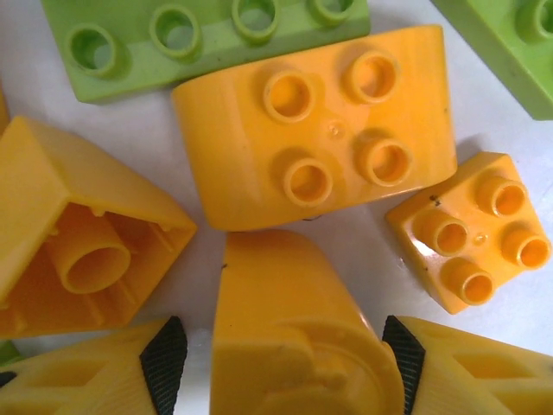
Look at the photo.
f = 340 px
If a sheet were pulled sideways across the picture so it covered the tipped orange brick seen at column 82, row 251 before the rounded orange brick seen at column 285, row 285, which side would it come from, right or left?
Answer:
Left.
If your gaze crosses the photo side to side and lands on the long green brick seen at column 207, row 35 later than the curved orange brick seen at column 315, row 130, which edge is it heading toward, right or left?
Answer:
Left.
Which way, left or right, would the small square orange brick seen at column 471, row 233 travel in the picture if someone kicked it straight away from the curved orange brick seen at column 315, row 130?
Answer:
Right.
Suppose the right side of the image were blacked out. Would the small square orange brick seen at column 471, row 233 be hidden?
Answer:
Yes.
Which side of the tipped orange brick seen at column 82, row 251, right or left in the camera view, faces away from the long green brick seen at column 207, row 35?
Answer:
Left.
